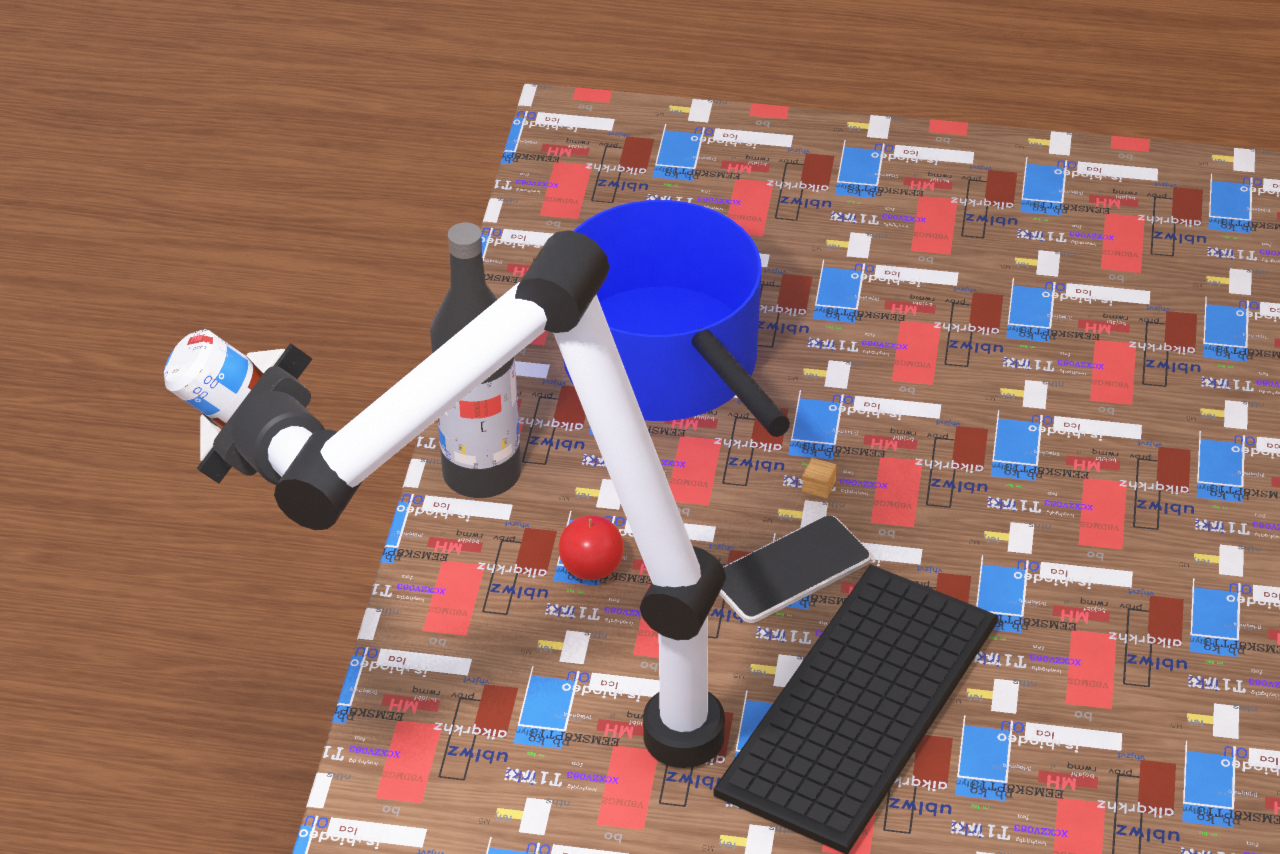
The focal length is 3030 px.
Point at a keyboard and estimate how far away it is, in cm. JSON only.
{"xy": [856, 708], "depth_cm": 267.3}
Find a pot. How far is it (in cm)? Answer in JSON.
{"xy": [683, 292], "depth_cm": 308.1}
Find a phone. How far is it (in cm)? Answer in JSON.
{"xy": [792, 568], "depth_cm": 280.4}
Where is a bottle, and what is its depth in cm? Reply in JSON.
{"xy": [493, 406], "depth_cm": 280.5}
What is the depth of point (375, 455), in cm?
236.4
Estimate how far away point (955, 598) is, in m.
2.767
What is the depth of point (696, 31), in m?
4.659
